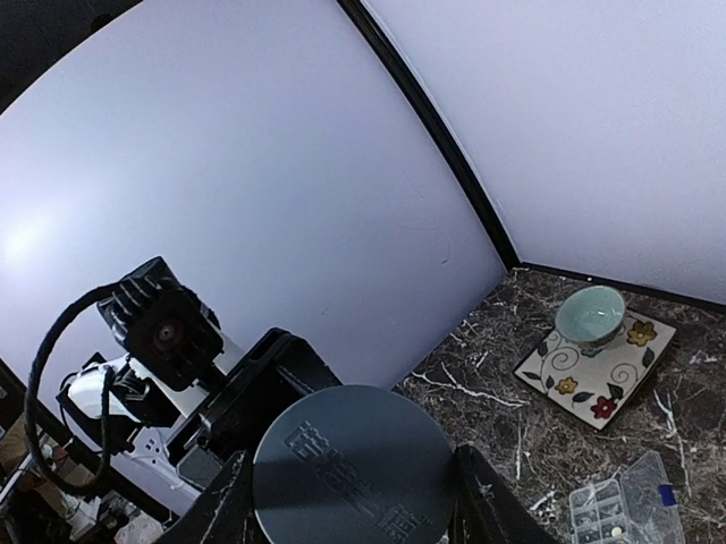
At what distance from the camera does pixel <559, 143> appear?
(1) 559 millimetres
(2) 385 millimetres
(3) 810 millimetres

1

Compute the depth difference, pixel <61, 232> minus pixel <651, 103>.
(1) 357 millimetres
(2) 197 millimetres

2

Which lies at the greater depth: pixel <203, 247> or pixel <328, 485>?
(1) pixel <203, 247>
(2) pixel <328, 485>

1

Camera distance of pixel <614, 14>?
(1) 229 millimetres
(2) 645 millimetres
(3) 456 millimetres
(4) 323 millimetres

4

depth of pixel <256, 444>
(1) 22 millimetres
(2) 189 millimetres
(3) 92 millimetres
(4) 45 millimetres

2

